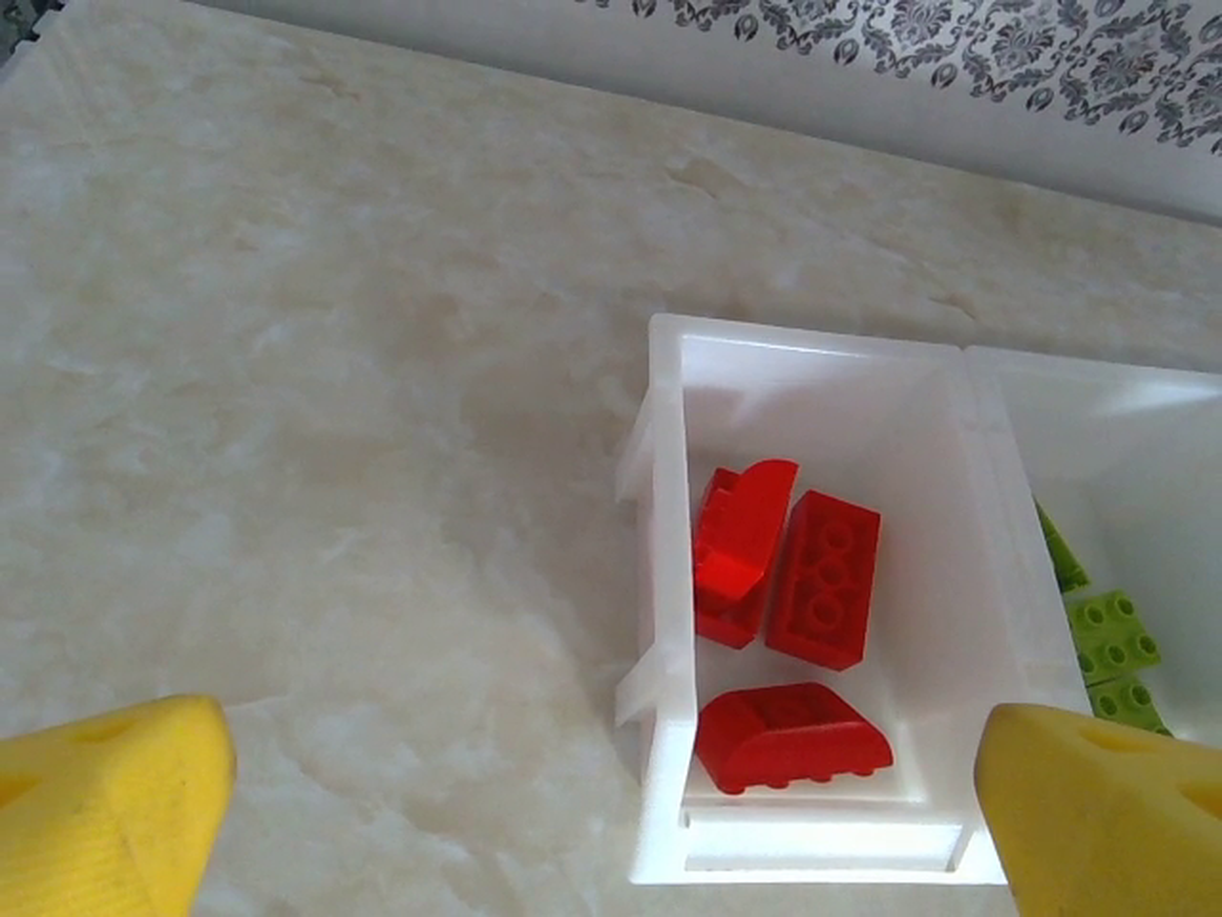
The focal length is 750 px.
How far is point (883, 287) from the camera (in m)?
0.404
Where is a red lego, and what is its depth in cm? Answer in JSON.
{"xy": [760, 736], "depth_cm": 24.6}
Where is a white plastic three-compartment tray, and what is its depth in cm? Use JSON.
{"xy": [940, 438], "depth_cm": 27.1}
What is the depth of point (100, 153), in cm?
36.5
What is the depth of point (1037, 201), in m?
0.459
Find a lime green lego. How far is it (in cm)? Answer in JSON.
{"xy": [1072, 574], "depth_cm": 30.5}
